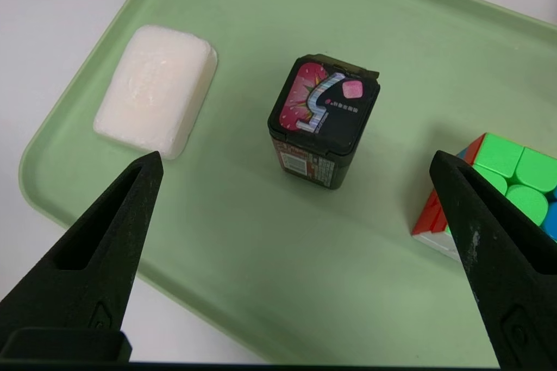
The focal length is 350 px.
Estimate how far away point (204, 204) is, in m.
0.240
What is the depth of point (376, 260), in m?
0.218
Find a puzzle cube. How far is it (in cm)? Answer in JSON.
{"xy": [522, 197], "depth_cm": 16.1}
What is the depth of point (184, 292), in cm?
22.8
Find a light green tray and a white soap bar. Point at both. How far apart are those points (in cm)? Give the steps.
Light green tray: pixel (251, 262), depth ≈ 22.7 cm
White soap bar: pixel (156, 90), depth ≈ 23.2 cm
Difference in the image plane ≈ 12.8 cm
Depth difference = 23.2 - 22.7 = 0.5 cm
Straight-line distance = √(difference in the image plane² + depth difference²) = √(12.8² + 0.5²) = 12.8 cm
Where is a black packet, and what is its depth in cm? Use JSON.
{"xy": [323, 116], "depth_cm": 15.8}
